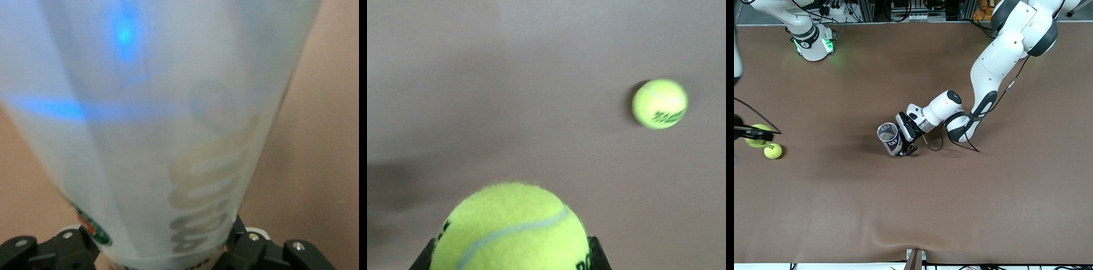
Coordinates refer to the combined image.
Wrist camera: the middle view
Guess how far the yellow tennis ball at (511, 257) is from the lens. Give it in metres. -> 0.119 metres
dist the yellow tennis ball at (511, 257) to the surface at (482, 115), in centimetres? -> 39.1 centimetres
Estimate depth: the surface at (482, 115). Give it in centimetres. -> 49.5 centimetres
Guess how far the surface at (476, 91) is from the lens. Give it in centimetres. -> 48.4 centimetres
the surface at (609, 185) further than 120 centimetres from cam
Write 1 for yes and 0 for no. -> 0
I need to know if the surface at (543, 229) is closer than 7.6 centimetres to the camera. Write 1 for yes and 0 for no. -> 0
